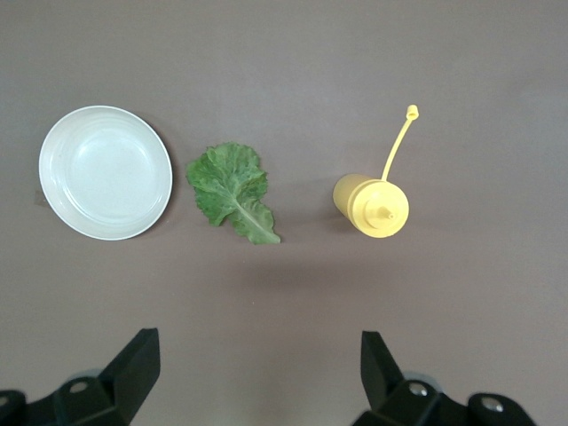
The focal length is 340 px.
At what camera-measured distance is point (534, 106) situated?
0.507 meters

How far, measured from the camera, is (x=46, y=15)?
493 mm

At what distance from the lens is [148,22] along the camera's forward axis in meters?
0.493

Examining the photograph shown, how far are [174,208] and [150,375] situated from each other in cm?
42.3

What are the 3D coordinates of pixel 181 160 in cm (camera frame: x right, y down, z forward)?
(-16.1, -8.3, 52.7)

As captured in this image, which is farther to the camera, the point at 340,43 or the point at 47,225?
the point at 47,225

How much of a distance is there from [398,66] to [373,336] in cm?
46.8

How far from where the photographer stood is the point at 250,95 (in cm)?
50.9

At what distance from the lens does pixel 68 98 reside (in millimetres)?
511

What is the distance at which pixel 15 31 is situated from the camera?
1.629ft

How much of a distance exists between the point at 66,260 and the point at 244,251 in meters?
0.292

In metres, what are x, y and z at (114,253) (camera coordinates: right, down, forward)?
(-0.278, 0.063, 0.552)

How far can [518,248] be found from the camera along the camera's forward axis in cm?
54.5

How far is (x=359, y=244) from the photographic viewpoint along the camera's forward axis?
0.546 meters

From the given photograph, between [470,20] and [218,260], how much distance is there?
518mm

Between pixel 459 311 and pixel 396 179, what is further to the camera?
pixel 459 311

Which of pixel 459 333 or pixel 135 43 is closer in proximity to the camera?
pixel 135 43
